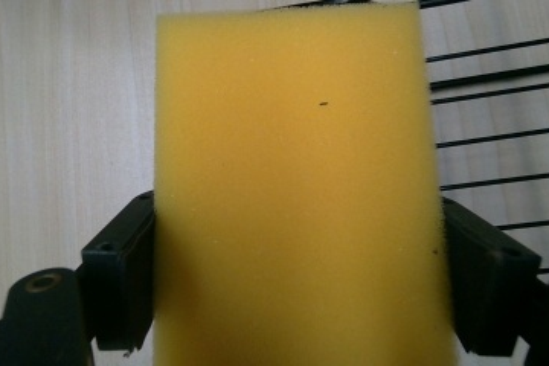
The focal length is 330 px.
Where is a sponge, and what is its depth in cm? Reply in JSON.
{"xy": [296, 189], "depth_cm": 7.7}
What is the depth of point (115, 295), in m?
0.066
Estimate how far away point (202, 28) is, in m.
0.081
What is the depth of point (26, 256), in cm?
18.5
